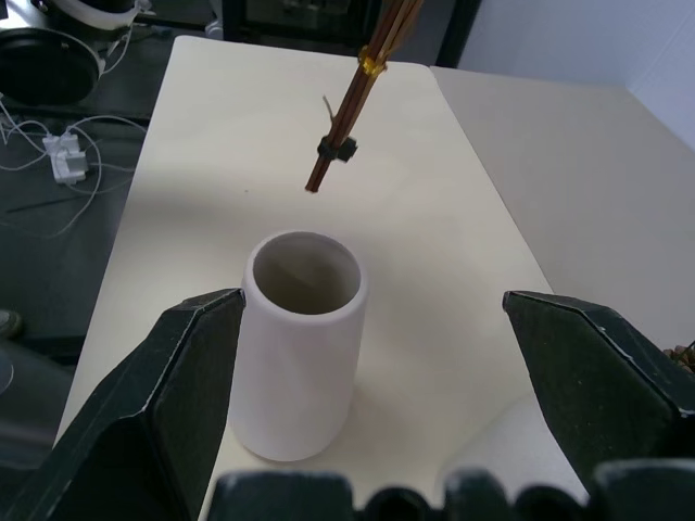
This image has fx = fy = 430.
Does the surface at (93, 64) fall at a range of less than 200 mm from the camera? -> no
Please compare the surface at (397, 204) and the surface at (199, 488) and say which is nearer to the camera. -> Pretty sure it's the surface at (199, 488).
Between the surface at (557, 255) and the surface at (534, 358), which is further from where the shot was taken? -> That's the surface at (557, 255).
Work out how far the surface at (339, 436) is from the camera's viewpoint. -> Close to 285 mm.
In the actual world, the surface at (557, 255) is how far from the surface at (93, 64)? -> I'd say 455 mm.
